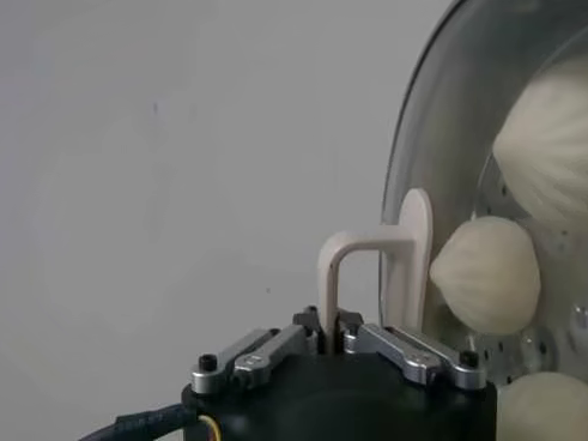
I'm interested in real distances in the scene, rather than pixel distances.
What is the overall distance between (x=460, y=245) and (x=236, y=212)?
312mm

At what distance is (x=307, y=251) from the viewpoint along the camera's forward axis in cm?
51.2

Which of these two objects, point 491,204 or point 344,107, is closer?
point 491,204

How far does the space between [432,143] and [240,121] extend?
284 millimetres

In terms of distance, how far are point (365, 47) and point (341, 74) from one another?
0.042 metres

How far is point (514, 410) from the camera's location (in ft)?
0.620

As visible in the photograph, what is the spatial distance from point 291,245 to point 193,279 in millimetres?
137

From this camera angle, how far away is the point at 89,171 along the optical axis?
0.496 metres

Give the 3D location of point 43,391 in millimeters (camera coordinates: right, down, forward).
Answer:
(-344, 235, 544)

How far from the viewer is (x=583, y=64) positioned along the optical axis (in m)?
0.161

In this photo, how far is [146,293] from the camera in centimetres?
52.1

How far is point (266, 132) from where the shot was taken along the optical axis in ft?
1.596

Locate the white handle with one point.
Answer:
[371,239]

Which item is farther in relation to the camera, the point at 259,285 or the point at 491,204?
the point at 259,285

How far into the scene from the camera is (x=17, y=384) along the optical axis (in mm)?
542

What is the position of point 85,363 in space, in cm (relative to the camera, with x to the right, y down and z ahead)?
(-28.3, 19.4, 53.8)

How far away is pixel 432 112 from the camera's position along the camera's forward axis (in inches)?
9.71
